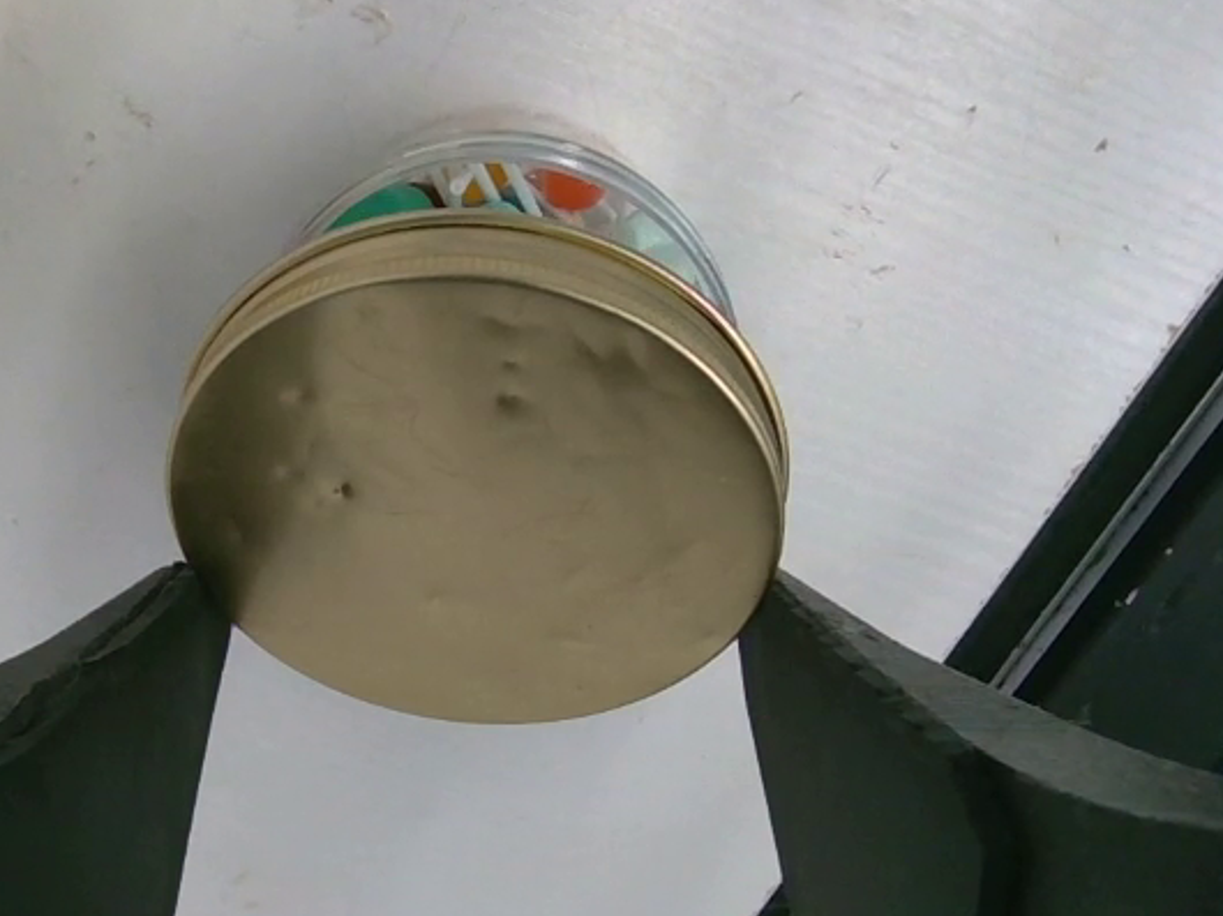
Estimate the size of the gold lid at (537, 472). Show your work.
Actual size ~ 7.4 cm
Edge pixels: (177, 438), (781, 496)
Apparent size = sqrt((781 - 177)**2 + (496 - 438)**2) = 607 px
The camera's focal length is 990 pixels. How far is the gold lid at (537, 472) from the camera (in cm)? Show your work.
Distance = focal length * actual size / apparent size = 990 * 7.4 / 607 = 12.1 cm
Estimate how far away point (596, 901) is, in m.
0.30
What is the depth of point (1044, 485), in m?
0.24
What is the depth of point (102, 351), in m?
0.22
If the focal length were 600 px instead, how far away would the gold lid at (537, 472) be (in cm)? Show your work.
Distance = focal length * actual size / apparent size = 600 * 7.4 / 607 = 7.3 cm
